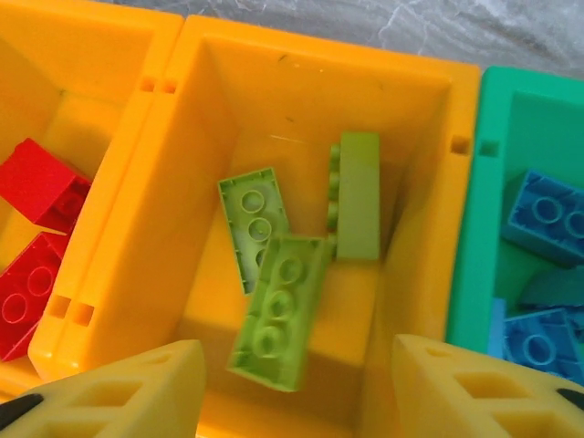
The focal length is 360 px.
### Suppose the image were accidentally flipped left-to-right. On which side of centre would the blue brick seen at (544, 207) then be, right or left?
left

### If this image is rotated 90 degrees counterclockwise, would the blue brick seen at (544, 207) end up above or below the gripper?
above

